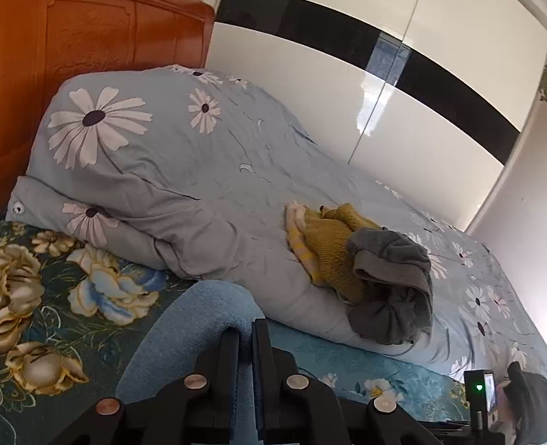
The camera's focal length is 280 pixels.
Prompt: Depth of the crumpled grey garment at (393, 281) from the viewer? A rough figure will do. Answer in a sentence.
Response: It's 44 cm away.

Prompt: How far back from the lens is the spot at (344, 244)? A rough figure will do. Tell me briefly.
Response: Maybe 55 cm.

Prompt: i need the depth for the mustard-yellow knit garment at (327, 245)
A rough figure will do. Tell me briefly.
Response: About 56 cm.

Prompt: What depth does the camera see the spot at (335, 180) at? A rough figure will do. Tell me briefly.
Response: Roughly 114 cm.

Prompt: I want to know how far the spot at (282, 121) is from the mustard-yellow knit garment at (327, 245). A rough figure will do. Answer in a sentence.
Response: I'd say 82 cm.

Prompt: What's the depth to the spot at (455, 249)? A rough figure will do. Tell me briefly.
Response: Estimated at 111 cm.

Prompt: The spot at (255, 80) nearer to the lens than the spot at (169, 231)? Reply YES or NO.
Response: NO

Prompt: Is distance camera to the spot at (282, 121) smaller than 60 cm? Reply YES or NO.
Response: NO

